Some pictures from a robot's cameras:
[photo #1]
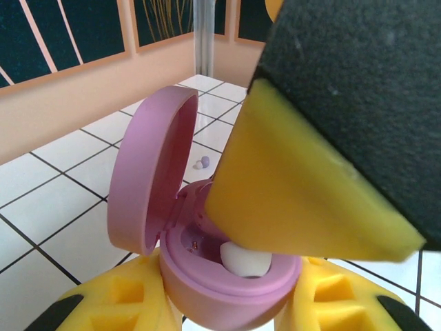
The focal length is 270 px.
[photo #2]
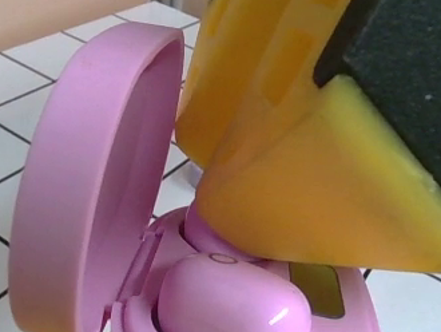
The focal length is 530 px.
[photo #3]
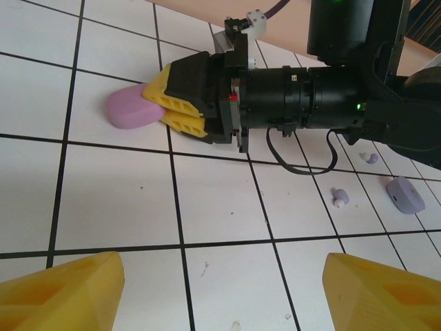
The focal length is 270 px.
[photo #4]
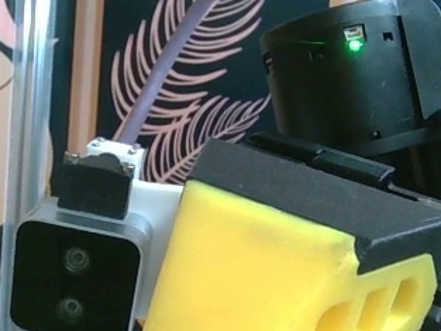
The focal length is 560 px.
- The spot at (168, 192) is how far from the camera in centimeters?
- The image puts the spot at (168, 192) at a depth of 17.8 centimetres.
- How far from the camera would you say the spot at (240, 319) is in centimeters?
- The spot at (240, 319) appears at a camera distance of 8.6 centimetres.
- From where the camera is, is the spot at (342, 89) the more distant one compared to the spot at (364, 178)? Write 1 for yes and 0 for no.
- 1
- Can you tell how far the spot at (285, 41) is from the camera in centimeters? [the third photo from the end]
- The camera sees the spot at (285, 41) at a depth of 7.2 centimetres.
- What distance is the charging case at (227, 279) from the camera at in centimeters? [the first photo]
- The charging case at (227, 279) has a depth from the camera of 6.1 centimetres.
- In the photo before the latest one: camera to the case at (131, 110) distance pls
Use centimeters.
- Relative to the camera, the case at (131, 110) sits at a depth of 26.3 centimetres.
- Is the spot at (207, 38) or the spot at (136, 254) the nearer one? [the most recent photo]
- Between the spot at (207, 38) and the spot at (136, 254), the one that comes first in depth is the spot at (136, 254).
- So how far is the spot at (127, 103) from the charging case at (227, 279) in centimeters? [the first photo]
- The spot at (127, 103) and the charging case at (227, 279) are 64.6 centimetres apart.
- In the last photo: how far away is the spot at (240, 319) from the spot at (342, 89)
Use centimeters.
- A straight line from the spot at (342, 89) to the spot at (240, 319) would be 14.1 centimetres long.
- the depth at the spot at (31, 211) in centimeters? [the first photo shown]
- In camera coordinates, the spot at (31, 211) has a depth of 37.2 centimetres.
